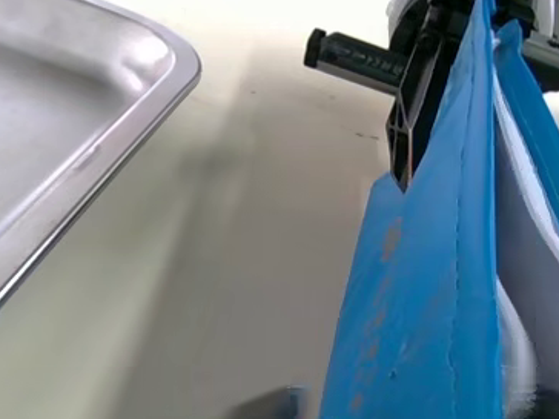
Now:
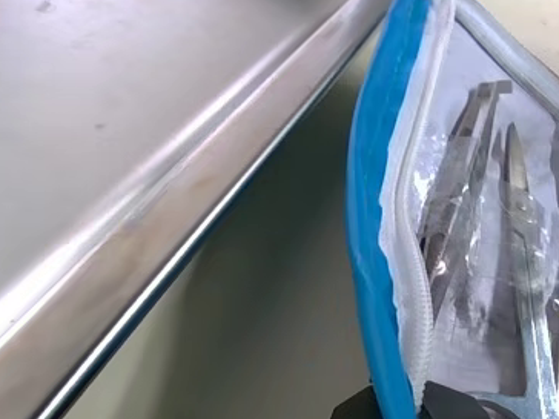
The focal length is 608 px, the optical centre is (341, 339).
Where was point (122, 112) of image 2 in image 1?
out of view
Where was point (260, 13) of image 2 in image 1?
[49, 129]
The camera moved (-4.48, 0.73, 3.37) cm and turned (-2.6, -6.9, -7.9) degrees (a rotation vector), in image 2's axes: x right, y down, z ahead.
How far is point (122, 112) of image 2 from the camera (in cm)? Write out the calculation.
Match in image 1: out of view, so can't triangulate
Depth by eye ≈ 15.7 cm
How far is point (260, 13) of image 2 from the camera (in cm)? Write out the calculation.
Match in image 1: (49, 129)
Lens distortion: small
Without the rotation = (49, 129) rotated by (2.6, 6.9, 7.9) degrees = (162, 76)
Disparity in x = 162 - 260 = -98 px
Pixels from centre = 162 - 341 = -179 px
Depth = (focal length * move right - pixels from centre * move ahead) / disparity = (608 * (-4.48) - (-179) * 3.37) / (-98) = (-2723.84 - (-603.23)) / (-98) = -2120.61 / (-98) = 21.6 cm
